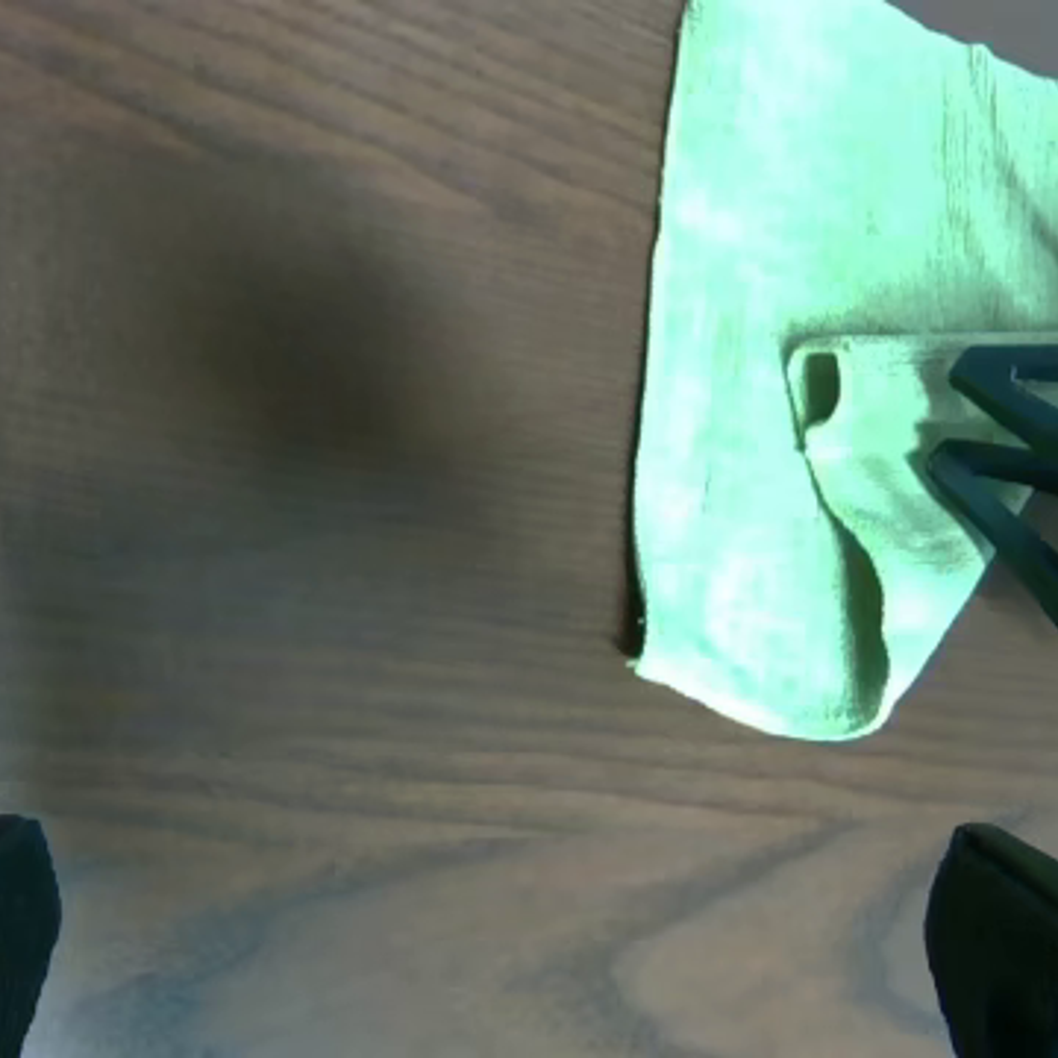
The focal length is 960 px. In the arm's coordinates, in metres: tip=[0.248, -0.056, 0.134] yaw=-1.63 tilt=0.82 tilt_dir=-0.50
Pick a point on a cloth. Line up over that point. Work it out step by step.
Cloth: pixel (903, 216)
Where the gripper would land: (219, 821)
Offset right in the image ≈ 0.233 m
Offset up in the image ≈ 0.220 m
Image right, in the arm's axes = (cos(yaw), sin(yaw)) = (cos(-1.63), sin(-1.63)) = (-0.059, -0.998)
Image up, in the arm's axes = (-sin(yaw), cos(yaw)) = (0.998, -0.059)
Move = offset right × image right + offset up × image up = 0.233 × (-0.059, -0.998) + 0.220 × (0.998, -0.059) = (0.206, -0.246) m
Target = tip + move = (0.248, -0.056) + (0.206, -0.246) = (0.454, -0.302) m
Length of the move = √(0.206² + (-0.246)²) = 0.321 m
Lined up before the move (within 0.02 m)? 0.321 ≥ 0.02, so no
